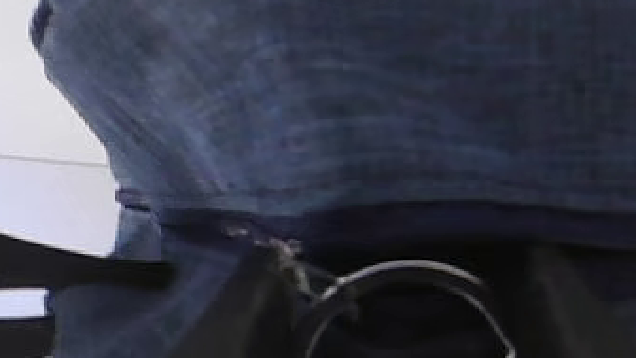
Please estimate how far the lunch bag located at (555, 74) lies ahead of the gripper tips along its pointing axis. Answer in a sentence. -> Along the tool axis, the lunch bag located at (555, 74) sits beyond the tool tip by 21 mm.
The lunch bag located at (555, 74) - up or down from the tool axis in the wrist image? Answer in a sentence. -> For pointing at the lunch bag located at (555, 74), the required shift in the wrist image is up.
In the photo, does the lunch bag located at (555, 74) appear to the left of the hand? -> no
